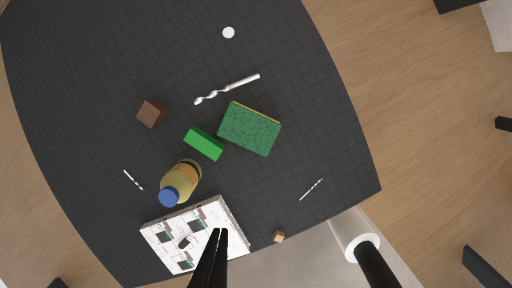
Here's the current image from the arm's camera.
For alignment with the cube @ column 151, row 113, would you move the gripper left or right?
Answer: Left
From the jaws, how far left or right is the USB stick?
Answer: 122 mm to the left
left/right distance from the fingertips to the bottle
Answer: 96 mm to the left
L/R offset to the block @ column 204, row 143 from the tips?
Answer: 66 mm to the left
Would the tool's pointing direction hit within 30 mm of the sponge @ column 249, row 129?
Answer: Yes
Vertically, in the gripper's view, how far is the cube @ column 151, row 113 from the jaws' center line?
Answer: 36 mm up
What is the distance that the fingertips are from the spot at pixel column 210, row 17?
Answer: Around 368 mm
